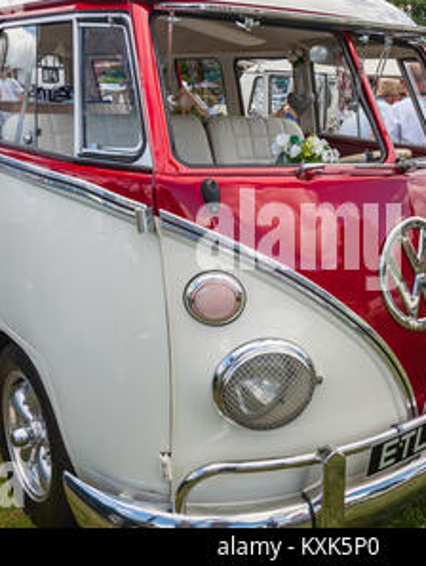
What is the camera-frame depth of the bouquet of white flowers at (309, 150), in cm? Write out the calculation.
Edges: (272, 149), (337, 150)
Actual span across the line of sight: about 24.8 cm
Span in pixels = sqrt((337 - 272)^2 + (150 - 149)^2) = 65 px
Focal length: about 610 px
Depth = focal length * actual span / span in pixels = 610 * 24.8 / 65 = 232.7 cm
